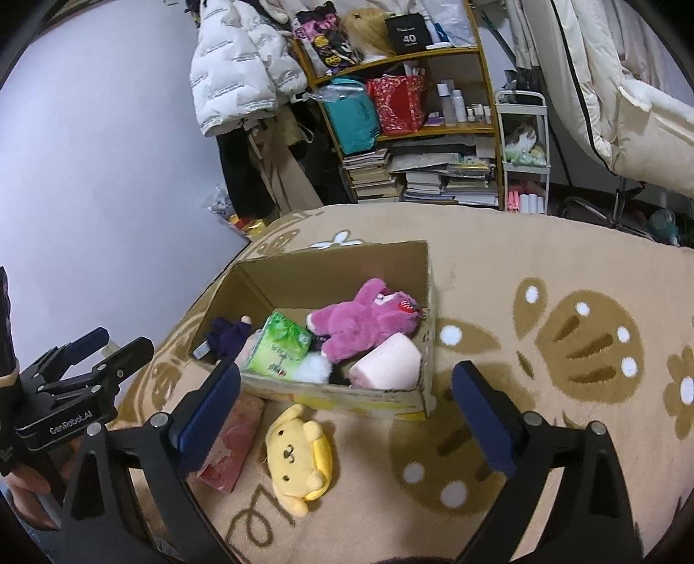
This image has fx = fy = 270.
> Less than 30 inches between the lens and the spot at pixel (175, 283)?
No
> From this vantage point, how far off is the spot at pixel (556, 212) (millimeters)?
Around 894 millimeters.
